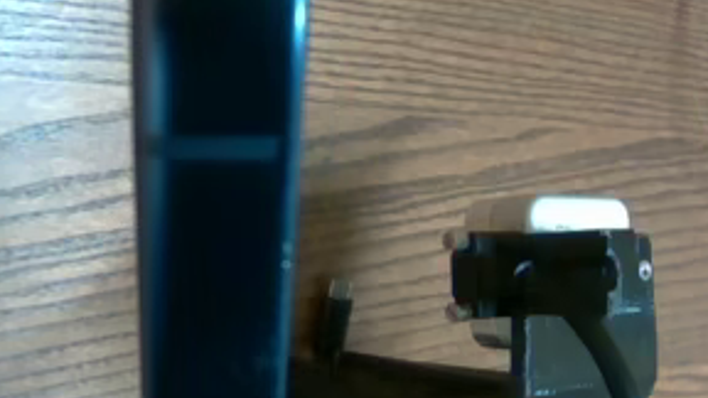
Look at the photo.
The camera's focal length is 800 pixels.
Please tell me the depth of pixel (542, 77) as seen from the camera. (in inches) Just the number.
14
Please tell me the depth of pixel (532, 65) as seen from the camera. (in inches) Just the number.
14
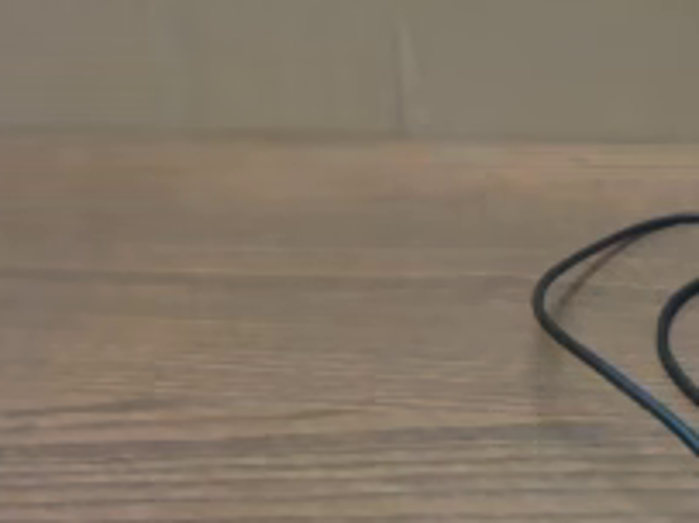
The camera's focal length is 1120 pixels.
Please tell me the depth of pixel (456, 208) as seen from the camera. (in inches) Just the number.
22
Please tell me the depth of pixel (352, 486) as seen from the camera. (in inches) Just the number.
16
